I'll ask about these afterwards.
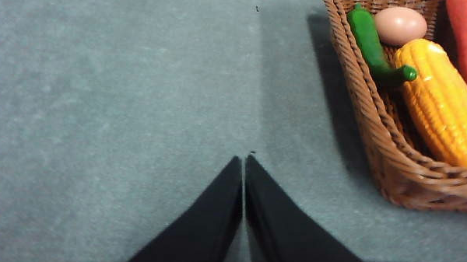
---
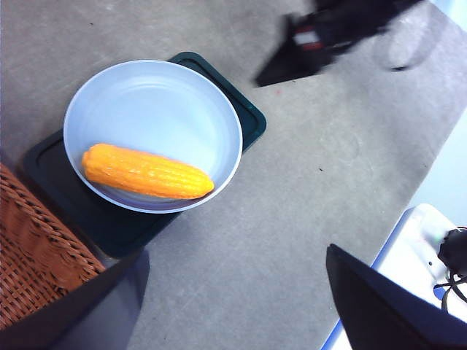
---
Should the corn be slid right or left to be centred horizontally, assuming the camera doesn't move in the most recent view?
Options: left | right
right

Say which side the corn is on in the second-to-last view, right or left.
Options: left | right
right

